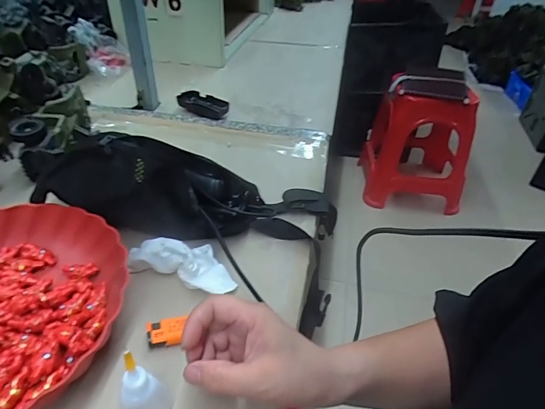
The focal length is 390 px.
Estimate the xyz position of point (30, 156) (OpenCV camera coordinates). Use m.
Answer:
(-0.328, -0.065, 0.500)

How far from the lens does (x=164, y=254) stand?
397 mm

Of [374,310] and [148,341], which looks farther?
[374,310]

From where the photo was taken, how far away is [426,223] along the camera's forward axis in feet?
5.615

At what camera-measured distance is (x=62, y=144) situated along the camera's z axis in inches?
20.25

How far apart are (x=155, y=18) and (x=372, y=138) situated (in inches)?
44.07

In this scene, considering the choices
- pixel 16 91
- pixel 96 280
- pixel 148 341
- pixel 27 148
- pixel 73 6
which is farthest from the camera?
pixel 73 6

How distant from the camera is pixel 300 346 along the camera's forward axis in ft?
0.914

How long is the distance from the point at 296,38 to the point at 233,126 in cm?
62.0

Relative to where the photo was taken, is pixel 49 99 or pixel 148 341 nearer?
pixel 148 341

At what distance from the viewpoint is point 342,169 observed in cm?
194.2

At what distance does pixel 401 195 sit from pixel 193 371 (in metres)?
1.599

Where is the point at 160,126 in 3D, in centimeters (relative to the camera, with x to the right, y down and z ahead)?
(-20.5, -14.1, 69.0)

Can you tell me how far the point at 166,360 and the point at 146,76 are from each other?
608 millimetres

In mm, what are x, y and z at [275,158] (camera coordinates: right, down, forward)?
(4, -76, 640)

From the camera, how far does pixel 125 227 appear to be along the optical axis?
46.3 centimetres

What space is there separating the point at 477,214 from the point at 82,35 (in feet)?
5.570

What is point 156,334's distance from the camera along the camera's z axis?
1.099 ft

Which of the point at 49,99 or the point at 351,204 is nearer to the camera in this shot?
the point at 49,99

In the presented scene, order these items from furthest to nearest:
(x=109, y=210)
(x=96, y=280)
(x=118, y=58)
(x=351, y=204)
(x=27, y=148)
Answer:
(x=351, y=204), (x=118, y=58), (x=27, y=148), (x=109, y=210), (x=96, y=280)

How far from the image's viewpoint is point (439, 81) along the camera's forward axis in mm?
1638

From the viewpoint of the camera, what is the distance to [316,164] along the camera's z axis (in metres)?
0.652

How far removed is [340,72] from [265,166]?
3.003ft
